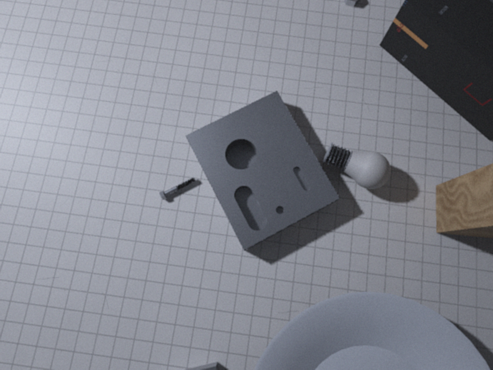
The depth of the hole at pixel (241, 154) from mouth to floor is 0.6 inches.
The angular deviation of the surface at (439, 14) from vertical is 90°.
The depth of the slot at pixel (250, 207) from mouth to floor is 0.3 inches.
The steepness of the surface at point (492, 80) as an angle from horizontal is 90°.
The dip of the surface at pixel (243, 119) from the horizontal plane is 0°.
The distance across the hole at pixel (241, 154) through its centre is 0.9 inches.
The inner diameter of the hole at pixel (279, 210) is 0.2 inches.
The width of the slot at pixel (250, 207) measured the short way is 0.5 inches.
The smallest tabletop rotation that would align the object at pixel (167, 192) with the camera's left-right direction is 28°.
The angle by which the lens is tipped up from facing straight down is 11°.
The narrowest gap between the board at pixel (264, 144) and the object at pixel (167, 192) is 0.4 inches.
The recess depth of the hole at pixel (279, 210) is 0.3 inches.
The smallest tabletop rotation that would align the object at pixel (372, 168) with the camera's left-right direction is 24°.
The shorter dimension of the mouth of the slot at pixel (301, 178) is 0.2 inches.
